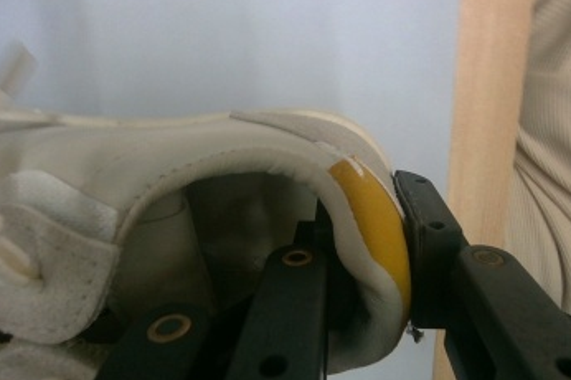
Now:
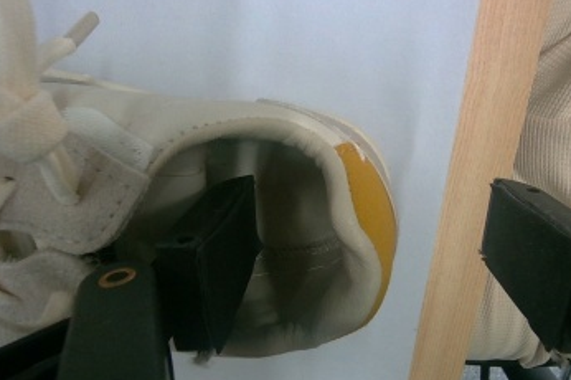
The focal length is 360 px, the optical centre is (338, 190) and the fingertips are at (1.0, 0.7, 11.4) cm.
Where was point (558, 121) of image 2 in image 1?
[561, 75]
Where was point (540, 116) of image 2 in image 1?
[544, 72]
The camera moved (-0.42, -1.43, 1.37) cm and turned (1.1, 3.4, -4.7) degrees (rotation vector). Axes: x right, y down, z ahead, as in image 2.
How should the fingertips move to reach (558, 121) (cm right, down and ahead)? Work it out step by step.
In image 1: (561, 75)
Lens distortion: small
With the camera's turn undone = (561, 75) rotated by (-1.1, -3.4, 4.7) degrees = (539, 103)
Disparity in x = 539 - 558 = -19 px
Pixels from centre = 539 - 338 = 201 px
Depth = (focal length * move right - pixels from centre * move ahead) / disparity = (360 * (-0.42) - 201 * 1.37) / (-19) = (-151.2 - 275.37) / (-19) = -426.57 / (-19) = 22.5 cm
Right of the camera = (x - centre x) * depth / focal length = (558 - 338) * 22.5 / 360 = 13.8 cm
Down from the camera = (y - centre y) * depth / focal length = (121 - 190) * 22.5 / 360 = -4.3 cm
From the fingertips = (right, down, depth) - fingertips = (13.8, -4.3, 22.5) - (1.0, 0.7, 11.4) = (12.8, -5.0, 11.1) cm
Between the fingers? no
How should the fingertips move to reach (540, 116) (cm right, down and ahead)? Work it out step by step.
In image 1: (544, 72)
Lens distortion: small
With the camera's turn undone = (544, 72) rotated by (-1.1, -3.4, 4.7) degrees = (524, 99)
Disparity in y = 99 - 116 = -17 px
Pixels from centre = 99 - 190 = -91 px
Depth = (focal length * move down - pixels from centre * move ahead) / disparity = (360 * (-1.43) - (-91) * 1.37) / (-17) = (-514.8 - (-124.67)) / (-17) = -390.13 / (-17) = 22.9 cm
Right of the camera ~ 13.0 cm
Down from the camera ~ -4.7 cm
From the fingertips = (right, down, depth) - fingertips = (13.0, -4.7, 22.9) - (1.0, 0.7, 11.4) = (12.0, -5.4, 11.5) cm
Between the fingers? no
